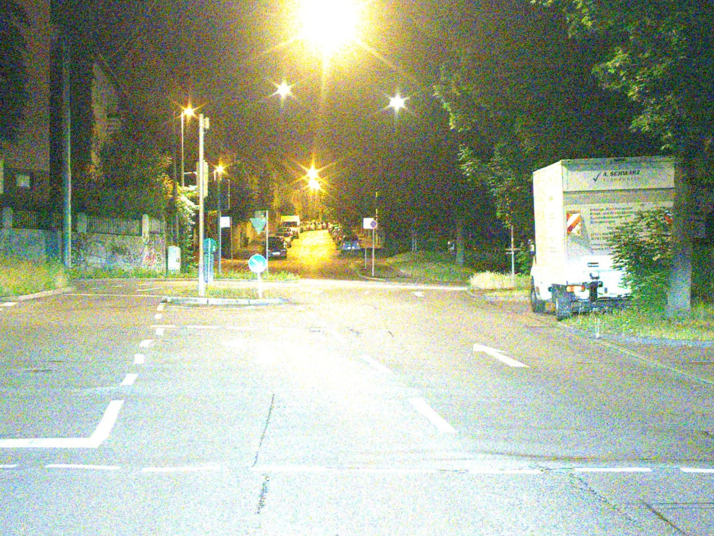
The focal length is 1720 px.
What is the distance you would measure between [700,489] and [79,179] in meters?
59.4

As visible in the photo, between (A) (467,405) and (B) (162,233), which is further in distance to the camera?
(B) (162,233)

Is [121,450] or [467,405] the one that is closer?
[121,450]

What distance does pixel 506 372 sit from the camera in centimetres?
2020

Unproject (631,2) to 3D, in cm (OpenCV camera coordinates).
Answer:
(433, -414, 2714)

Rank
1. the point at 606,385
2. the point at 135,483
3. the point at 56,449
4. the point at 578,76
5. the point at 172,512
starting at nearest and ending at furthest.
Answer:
the point at 172,512
the point at 135,483
the point at 56,449
the point at 606,385
the point at 578,76

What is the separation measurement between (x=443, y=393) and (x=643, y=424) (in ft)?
10.2

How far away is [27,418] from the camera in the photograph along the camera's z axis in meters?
14.6

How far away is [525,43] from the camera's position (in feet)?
141

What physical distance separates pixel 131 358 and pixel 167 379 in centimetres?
322

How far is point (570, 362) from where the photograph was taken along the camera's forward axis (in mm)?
22459

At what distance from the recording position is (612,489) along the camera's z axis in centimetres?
1084

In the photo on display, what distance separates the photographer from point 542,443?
13276 mm

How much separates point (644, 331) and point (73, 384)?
11.2m

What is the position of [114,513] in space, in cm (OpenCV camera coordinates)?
(-137, 138, 973)

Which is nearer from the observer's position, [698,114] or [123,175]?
[698,114]

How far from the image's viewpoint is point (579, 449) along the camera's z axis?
42.2 ft

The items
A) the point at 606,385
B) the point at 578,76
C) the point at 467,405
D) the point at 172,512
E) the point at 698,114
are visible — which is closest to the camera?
the point at 172,512

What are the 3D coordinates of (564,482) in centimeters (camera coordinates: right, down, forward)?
(134, 138, 1113)

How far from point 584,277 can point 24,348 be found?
12.2 metres

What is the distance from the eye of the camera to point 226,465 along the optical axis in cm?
1170

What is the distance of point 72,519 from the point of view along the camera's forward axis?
9386mm

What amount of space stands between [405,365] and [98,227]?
164 ft
